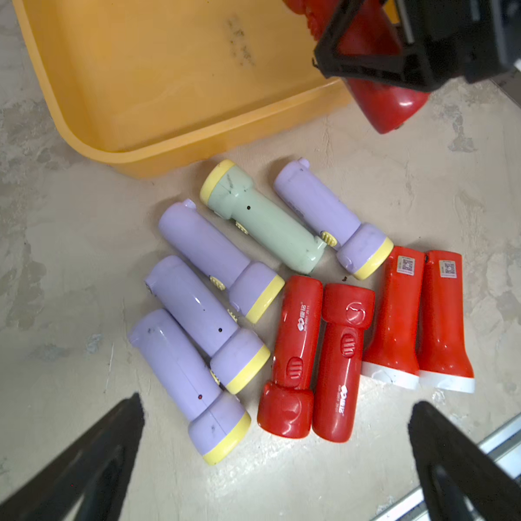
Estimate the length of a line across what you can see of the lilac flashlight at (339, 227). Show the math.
Real size ≈ 11.8 cm
Opposite edges: (281, 172), (380, 265)
Size in pixels = √((380 - 281)² + (265 - 172)²) = 136 px
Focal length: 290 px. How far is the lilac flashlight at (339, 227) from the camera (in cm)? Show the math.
Distance from the camera = focal length × real size / size in pixels = 290 × 11.8 / 136 = 25.2 cm
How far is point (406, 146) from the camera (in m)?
0.32
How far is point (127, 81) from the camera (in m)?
0.30
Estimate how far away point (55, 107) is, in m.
0.22
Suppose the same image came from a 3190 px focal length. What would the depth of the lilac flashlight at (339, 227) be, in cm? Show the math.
Distance from the camera = focal length × real size / size in pixels = 3190 × 11.8 / 136 = 276.8 cm
